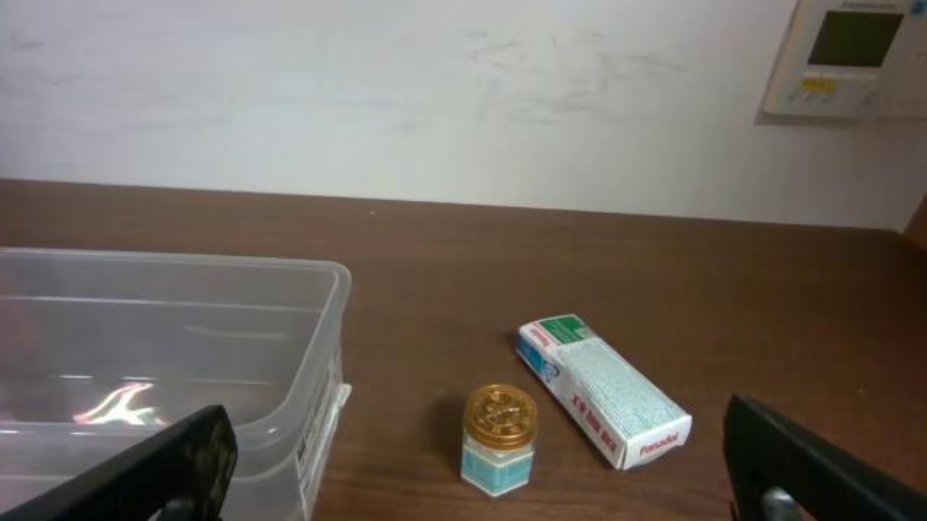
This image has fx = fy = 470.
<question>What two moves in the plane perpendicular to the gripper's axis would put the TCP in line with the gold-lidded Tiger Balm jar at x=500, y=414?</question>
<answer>2.1 centimetres to the right; 10.8 centimetres down.</answer>
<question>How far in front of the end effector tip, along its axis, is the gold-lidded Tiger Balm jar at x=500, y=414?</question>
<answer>12.2 centimetres.</answer>
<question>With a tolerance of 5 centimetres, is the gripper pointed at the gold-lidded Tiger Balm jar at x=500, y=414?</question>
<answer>No.</answer>
